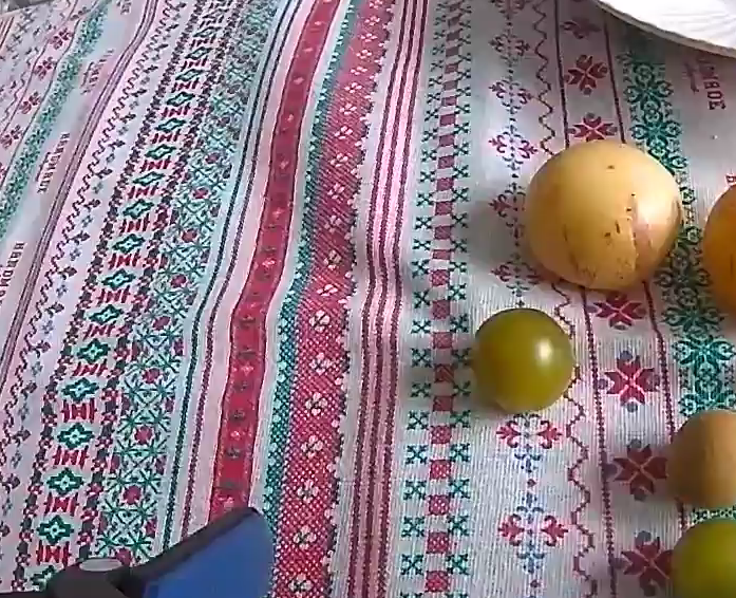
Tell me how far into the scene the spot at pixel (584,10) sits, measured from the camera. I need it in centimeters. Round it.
32 centimeters.
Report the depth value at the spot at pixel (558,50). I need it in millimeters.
Depth: 310 millimeters.
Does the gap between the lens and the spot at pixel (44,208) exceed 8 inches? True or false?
True.
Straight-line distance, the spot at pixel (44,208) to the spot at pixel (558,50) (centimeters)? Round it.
approx 24 centimeters
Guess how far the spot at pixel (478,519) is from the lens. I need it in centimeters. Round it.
Looks like 21 centimeters.
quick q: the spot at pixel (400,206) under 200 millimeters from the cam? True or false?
False.
